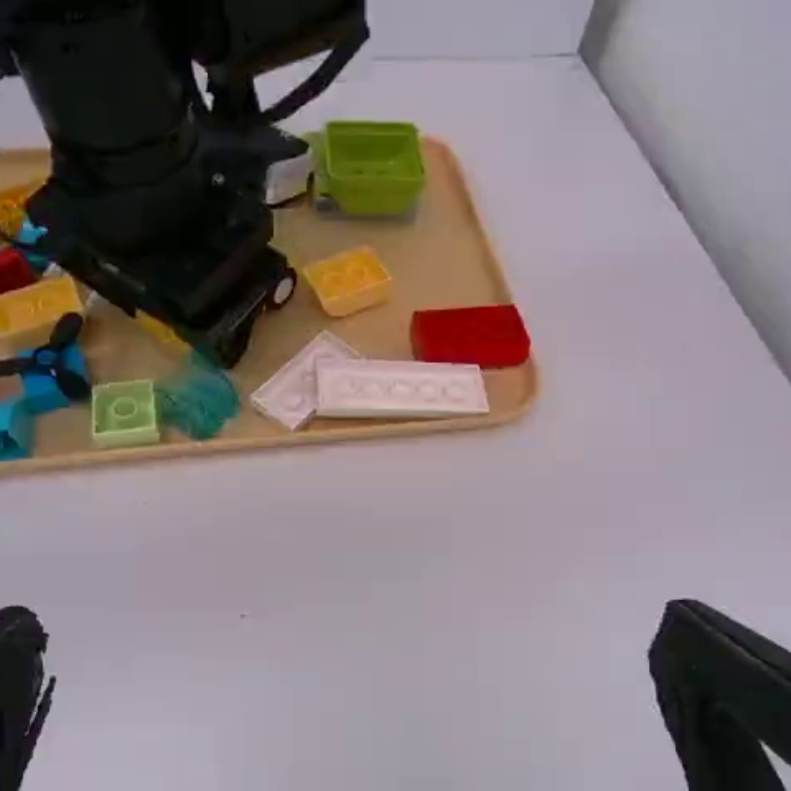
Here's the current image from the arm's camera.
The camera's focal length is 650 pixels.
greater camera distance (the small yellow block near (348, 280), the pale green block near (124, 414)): The small yellow block.
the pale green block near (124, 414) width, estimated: 0.03m.
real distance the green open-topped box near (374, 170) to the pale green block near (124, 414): 0.25m.
